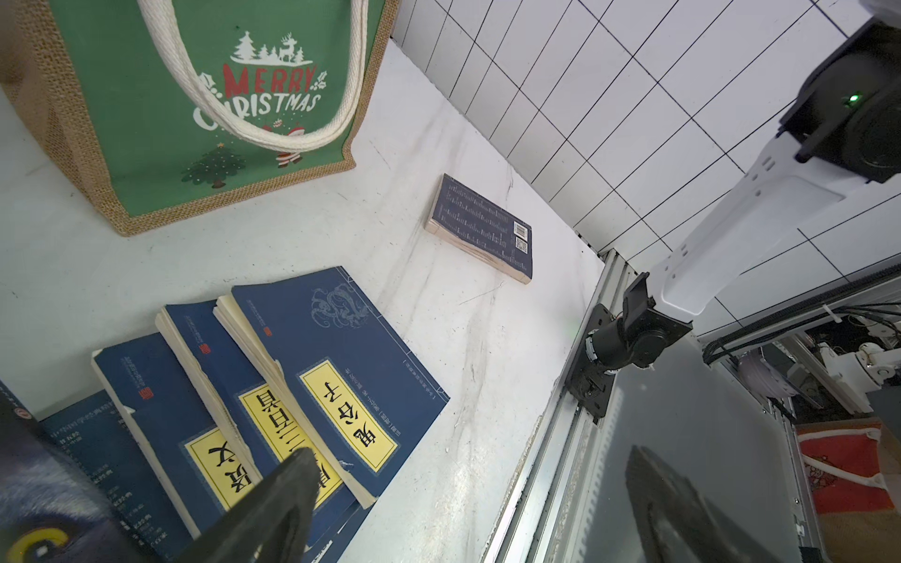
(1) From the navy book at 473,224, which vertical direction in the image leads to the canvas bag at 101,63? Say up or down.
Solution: up
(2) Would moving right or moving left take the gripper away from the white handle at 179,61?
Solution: right
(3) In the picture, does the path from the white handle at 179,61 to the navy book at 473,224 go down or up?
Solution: down
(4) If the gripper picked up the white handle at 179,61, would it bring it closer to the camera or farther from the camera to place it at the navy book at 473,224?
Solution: farther
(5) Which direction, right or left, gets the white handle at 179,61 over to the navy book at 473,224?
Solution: right
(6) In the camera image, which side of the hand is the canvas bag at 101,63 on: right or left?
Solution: left
